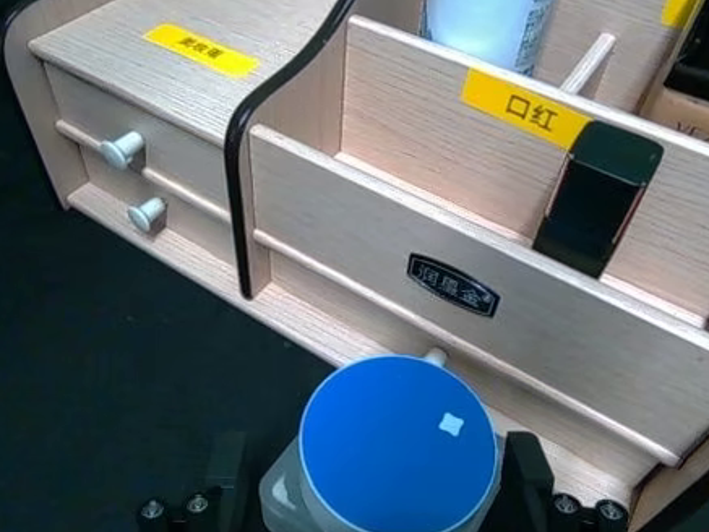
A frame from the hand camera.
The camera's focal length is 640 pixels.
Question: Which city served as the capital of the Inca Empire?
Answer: Cusco

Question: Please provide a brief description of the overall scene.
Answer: A light wood-grain organizer with dark curved edging stands on a dark surface, with yellow labels bearing Chinese characters attached to it. Several items are kept in its compartments, and small drawers are on the left. In the foreground, a round container with a blue top is positioned between the black fingers of a gripper.

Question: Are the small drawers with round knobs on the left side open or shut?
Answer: Shut

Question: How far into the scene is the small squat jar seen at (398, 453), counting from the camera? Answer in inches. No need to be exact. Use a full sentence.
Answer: The camera's distance to the small squat jar seen at (398, 453) comes out to 7 inches.

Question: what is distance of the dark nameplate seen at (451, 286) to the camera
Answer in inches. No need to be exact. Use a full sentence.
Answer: The camera is separated from the dark nameplate seen at (451, 286) by 8 inches.

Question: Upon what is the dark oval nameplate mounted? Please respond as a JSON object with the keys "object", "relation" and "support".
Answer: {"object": "dark oval nameplate", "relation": "on", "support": "front panel of the wooden organizer"}

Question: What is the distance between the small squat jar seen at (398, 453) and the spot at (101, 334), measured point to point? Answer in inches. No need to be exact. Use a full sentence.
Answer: The actual distance between the small squat jar seen at (398, 453) and the spot at (101, 334) is close to 6 inches.

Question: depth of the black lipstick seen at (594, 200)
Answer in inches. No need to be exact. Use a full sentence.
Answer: The black lipstick seen at (594, 200) sits 6 inches from the camera.

